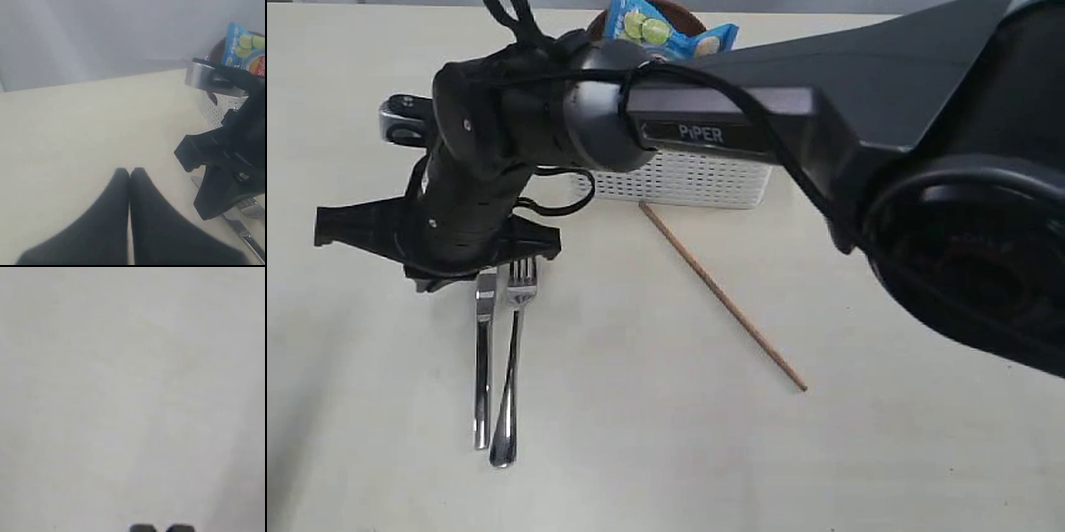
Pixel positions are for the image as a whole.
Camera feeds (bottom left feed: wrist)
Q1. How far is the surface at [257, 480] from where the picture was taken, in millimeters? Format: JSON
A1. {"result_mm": 147}

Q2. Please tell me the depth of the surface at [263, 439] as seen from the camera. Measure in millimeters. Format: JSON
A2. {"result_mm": 146}

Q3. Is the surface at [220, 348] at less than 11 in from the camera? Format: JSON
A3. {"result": true}

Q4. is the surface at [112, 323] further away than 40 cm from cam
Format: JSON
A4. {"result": false}

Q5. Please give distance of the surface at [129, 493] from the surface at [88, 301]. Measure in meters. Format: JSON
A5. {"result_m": 0.056}

